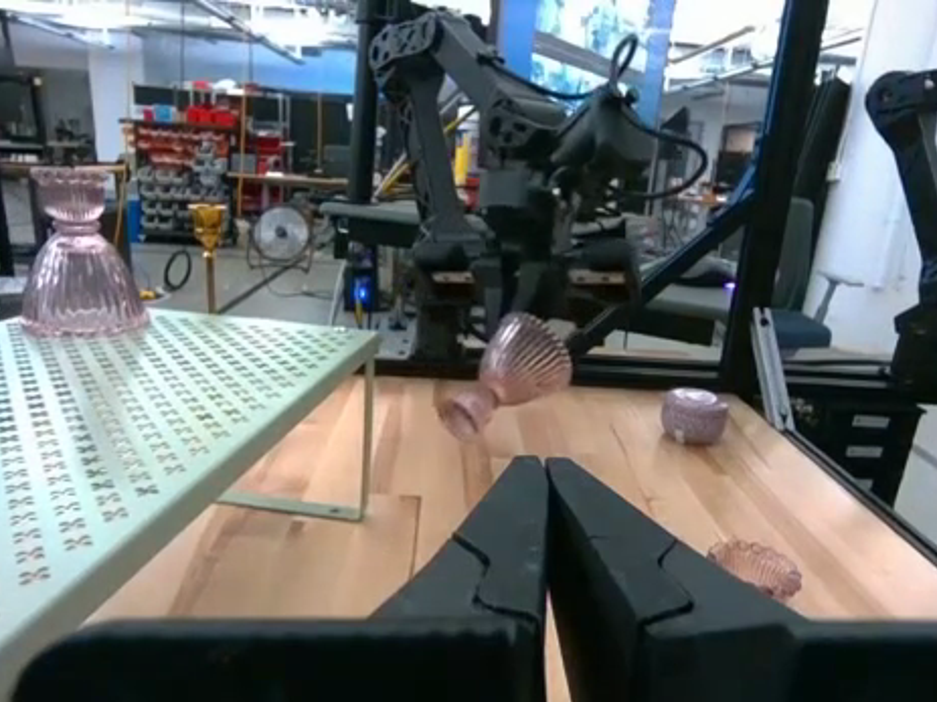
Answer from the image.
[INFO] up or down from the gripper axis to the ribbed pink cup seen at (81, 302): down
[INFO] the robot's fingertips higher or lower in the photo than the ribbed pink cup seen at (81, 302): lower
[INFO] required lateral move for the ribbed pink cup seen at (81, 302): left
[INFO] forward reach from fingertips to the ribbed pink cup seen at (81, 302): 221 mm
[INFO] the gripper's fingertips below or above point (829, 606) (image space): above
